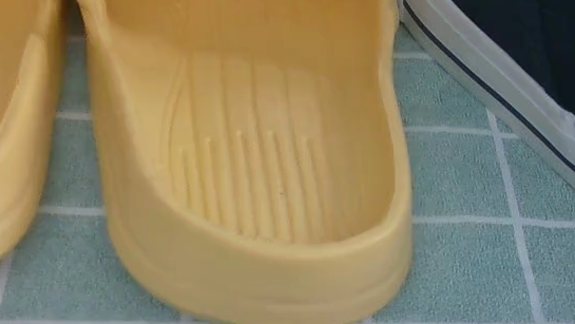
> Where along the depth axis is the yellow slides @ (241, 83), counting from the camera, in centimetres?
It's about 30 cm away.
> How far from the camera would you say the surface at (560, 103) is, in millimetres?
Roughly 282 mm from the viewpoint.
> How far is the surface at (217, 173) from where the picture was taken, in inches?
11 in, roughly.
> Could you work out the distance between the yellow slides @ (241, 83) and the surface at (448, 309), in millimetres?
Somewhere around 96 mm.
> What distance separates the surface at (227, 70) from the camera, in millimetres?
The surface at (227, 70) sits about 299 mm away.
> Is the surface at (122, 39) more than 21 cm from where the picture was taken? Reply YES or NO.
YES.
